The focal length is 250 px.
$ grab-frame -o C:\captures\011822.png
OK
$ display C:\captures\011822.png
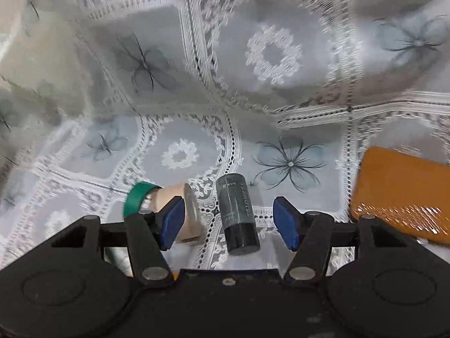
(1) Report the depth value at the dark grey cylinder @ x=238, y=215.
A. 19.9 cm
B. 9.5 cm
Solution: A
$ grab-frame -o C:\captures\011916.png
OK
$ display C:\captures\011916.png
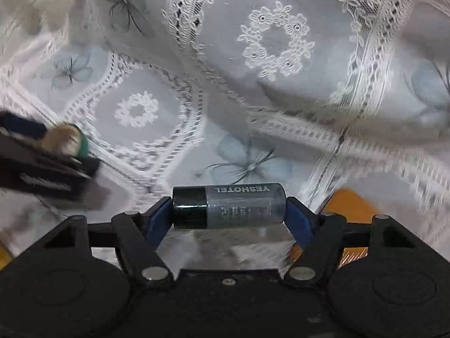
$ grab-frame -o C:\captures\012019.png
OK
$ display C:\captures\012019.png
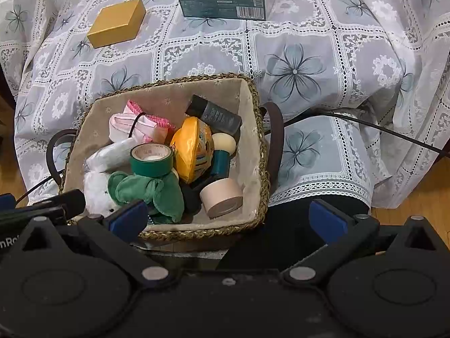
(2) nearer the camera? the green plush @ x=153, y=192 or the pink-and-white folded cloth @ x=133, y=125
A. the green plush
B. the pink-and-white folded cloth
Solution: A
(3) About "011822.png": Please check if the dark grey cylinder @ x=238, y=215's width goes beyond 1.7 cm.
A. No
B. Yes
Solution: B
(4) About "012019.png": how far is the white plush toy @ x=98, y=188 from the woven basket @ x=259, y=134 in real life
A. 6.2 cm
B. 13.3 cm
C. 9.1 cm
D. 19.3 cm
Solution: D
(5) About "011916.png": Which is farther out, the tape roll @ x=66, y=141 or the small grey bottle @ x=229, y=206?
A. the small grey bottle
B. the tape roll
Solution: B
